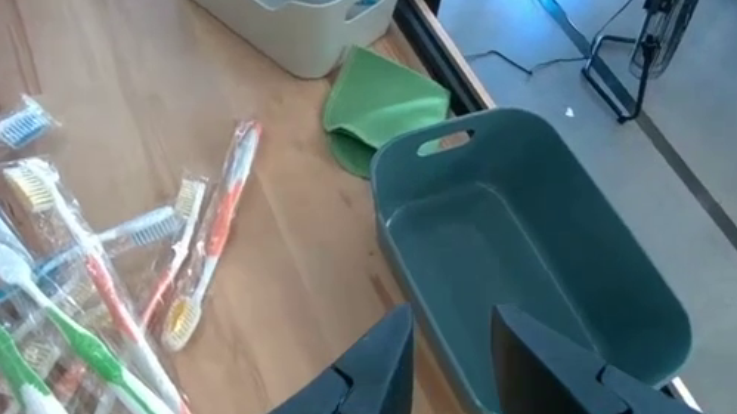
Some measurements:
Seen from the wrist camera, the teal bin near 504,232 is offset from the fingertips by 6.1 cm to the right.
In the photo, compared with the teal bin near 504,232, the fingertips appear lower.
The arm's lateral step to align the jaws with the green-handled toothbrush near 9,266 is 23.4 cm to the left.
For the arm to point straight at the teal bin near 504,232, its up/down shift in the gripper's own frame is 7.3 cm down.
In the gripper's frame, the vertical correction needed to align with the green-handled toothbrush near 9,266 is 5.0 cm down.
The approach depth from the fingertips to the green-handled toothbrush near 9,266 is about 14.3 cm.
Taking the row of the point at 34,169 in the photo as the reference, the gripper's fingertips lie below it.
